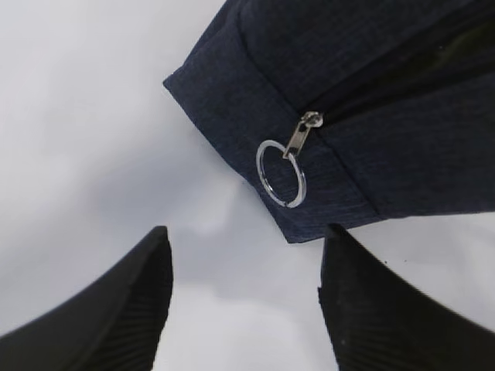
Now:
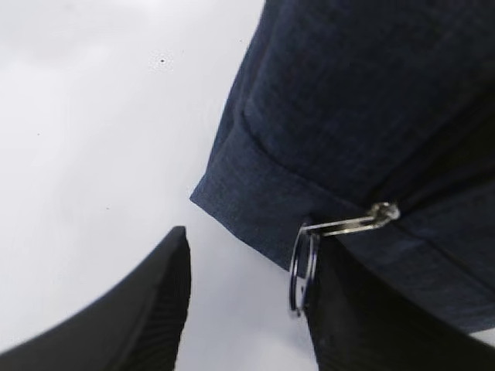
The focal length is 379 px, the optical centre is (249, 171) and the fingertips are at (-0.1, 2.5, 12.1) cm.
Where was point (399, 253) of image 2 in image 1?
[312, 158]
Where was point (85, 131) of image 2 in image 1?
out of view
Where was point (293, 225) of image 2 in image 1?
[244, 118]
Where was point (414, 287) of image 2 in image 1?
[314, 186]
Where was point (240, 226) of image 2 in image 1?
[202, 113]
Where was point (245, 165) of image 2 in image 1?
[226, 55]
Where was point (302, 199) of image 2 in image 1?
[258, 96]
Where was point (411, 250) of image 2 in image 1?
[320, 155]
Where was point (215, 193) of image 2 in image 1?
[190, 79]
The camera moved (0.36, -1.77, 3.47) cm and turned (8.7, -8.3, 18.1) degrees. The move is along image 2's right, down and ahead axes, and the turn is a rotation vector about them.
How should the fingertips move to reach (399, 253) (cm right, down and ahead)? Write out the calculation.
Same point in image 1: (312, 158)
Lens distortion: small
Without the rotation = (312, 158) rotated by (-8.7, 8.3, -18.1) degrees = (371, 187)
Shift in y = 187 - 253 = -66 px
Pixels from centre = 187 - 171 = 16 px
Depth = (focal length * move down - pixels from centre * move ahead) / shift = (379 * (-1.77) - 16 * 3.47) / (-66) = (-670.83 - 55.52) / (-66) = -726.35 / (-66) = 11.0 cm
Right of the camera = (x - centre x) * depth / focal length = (399 - 249) * 11.0 / 379 = 4.4 cm
Down from the camera = (y - centre y) * depth / focal length = (253 - 171) * 11.0 / 379 = 2.4 cm
From the fingertips = (right, down, depth) - fingertips = (4.4, 2.4, 11.0) - (-0.1, 2.5, 12.1) = (4.5, -0.1, -1.1) cm
Between the fingers? maybe
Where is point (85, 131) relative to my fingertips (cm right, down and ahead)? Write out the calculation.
Same point in image 1: out of view, so can't triangulate
Estimated depth ~ 25.3 cm
Right of the camera = (x - centre x) * depth / focal length = (85 - 249) * 25.3 / 379 = -10.9 cm
Down from the camera = (y - centre y) * depth / focal length = (131 - 171) * 25.3 / 379 = -2.7 cm
From the fingertips = (right, down, depth) - fingertips = (-10.9, -2.7, 25.3) - (-0.1, 2.5, 12.1) = (-10.8, -5.2, 13.2) cm
Between the fingers? no
